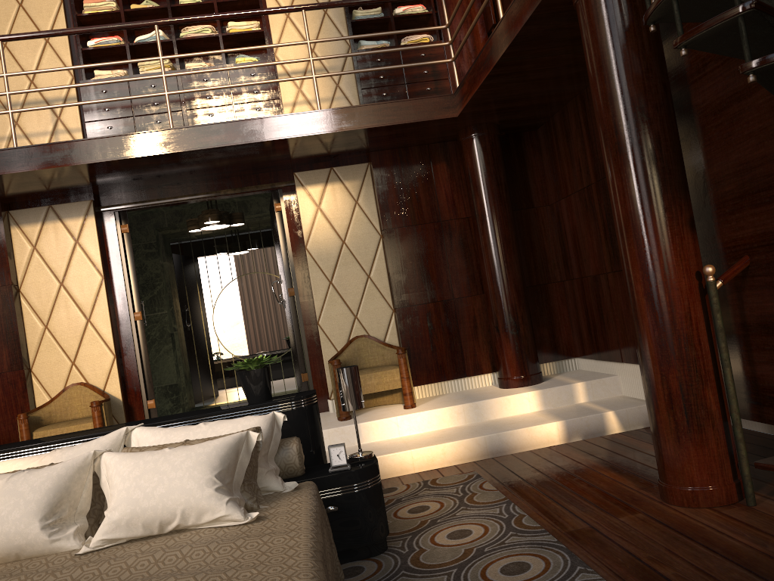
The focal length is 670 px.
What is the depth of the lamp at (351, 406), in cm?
283.0
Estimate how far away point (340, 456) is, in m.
2.673
